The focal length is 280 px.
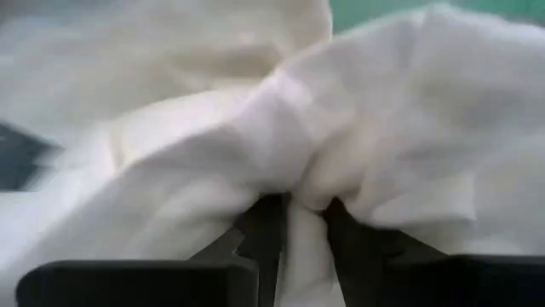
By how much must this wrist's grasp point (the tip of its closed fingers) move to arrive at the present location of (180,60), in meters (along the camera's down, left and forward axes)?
(-0.072, 0.062, 0.044)

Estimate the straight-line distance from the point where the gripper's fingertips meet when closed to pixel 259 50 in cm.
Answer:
8.3

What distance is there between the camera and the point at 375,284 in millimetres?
63

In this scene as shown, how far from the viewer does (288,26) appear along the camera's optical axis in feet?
0.469

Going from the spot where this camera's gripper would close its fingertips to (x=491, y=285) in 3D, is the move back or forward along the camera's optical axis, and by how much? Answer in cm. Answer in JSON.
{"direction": "back", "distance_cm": 7.5}

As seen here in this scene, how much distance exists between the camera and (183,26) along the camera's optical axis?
0.153 m

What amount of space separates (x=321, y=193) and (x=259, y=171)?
22mm

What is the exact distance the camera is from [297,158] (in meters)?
0.093

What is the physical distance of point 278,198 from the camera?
96 mm

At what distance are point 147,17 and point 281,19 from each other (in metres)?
0.077

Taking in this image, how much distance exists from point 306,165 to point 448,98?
5.3 cm

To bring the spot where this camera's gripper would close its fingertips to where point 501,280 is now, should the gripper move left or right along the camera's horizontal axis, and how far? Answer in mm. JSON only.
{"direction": "right", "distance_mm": 18}

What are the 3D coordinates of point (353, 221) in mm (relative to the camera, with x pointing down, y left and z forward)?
(19, -23, 78)

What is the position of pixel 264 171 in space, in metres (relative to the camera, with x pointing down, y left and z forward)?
(0.006, 0.003, 0.093)

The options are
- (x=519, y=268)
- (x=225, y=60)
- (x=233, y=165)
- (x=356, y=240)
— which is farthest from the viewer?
(x=225, y=60)

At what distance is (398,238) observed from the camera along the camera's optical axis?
0.067m

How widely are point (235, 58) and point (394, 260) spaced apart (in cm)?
12.5

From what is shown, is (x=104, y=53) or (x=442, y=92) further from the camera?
(x=104, y=53)

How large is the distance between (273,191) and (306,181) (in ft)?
0.041

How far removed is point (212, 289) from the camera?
1.38 inches

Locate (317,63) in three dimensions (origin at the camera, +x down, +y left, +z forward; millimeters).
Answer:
(-33, -16, 98)

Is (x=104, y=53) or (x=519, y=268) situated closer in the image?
(x=519, y=268)

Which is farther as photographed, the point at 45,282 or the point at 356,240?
the point at 356,240

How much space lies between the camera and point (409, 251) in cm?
6.1

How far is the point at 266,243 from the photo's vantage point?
0.068 metres

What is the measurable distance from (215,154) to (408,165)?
2.52 inches

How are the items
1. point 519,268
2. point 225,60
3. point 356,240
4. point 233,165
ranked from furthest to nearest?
point 225,60 > point 233,165 > point 356,240 > point 519,268
